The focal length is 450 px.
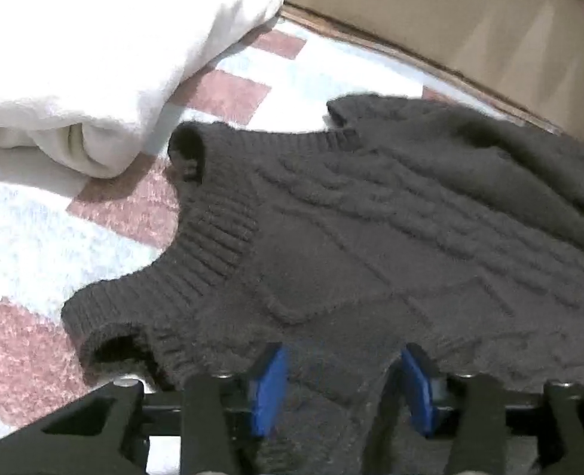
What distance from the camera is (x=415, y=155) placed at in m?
0.333

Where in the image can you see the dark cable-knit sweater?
(424,240)

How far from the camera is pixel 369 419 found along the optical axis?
0.188m

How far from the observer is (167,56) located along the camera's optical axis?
26.6 cm

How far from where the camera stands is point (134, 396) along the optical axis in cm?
9.0

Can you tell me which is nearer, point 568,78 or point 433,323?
point 433,323

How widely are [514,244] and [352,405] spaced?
0.628 feet

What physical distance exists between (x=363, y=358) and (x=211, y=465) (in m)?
0.158

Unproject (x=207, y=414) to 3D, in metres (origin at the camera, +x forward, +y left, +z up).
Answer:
(0.083, 0.018, -0.035)

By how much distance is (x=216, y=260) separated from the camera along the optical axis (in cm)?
23.2

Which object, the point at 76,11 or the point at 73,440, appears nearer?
the point at 73,440

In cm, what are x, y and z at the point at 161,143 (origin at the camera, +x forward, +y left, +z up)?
(29.7, 9.2, 6.5)

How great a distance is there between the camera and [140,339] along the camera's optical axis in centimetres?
18.4

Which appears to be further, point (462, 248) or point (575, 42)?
point (575, 42)

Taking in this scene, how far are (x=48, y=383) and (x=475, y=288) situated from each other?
0.821ft

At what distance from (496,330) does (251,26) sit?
0.358 metres

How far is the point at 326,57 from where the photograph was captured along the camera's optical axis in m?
0.453

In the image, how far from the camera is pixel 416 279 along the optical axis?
10.12 inches
